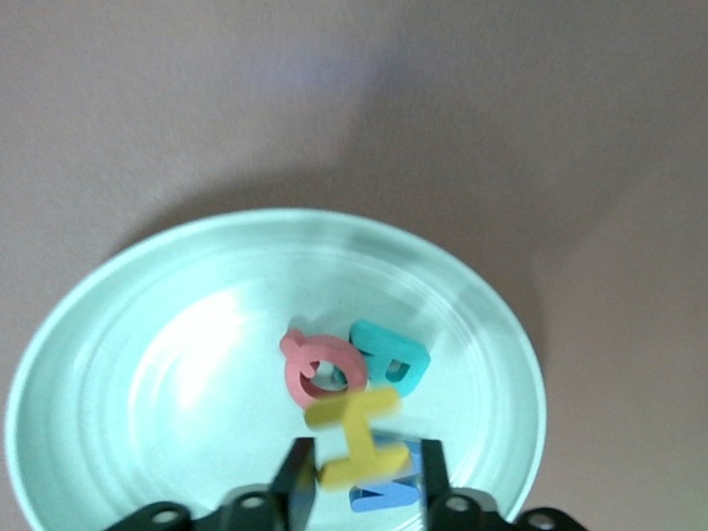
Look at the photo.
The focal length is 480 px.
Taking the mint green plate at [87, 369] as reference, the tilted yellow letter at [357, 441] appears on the right side in the photo.
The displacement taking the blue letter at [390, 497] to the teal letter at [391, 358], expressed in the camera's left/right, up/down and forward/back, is 0.1 cm to the right, 6.7 cm up and 2.9 cm back.
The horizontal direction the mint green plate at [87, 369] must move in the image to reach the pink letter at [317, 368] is right.
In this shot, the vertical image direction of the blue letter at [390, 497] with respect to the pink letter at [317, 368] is down.
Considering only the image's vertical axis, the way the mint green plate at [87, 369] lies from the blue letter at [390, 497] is up.
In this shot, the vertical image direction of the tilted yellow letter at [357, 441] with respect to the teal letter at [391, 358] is down.
